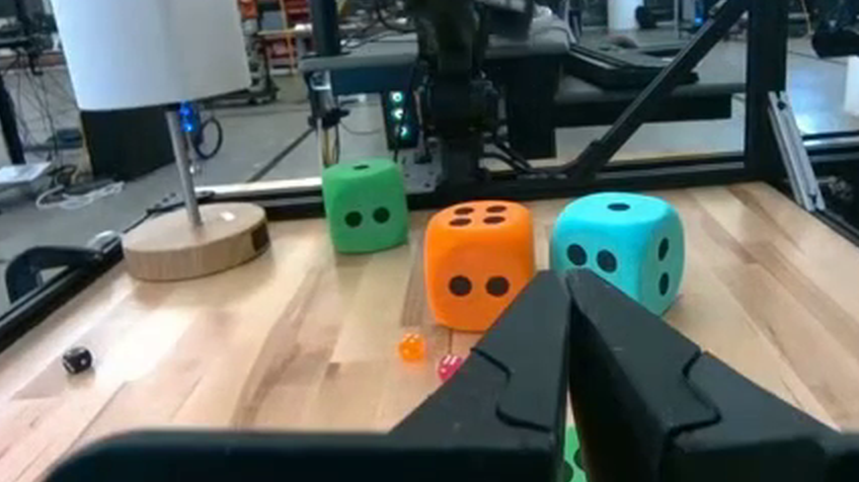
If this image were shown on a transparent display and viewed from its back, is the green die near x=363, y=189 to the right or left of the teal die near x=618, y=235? Right
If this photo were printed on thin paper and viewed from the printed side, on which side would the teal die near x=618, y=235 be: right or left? Right
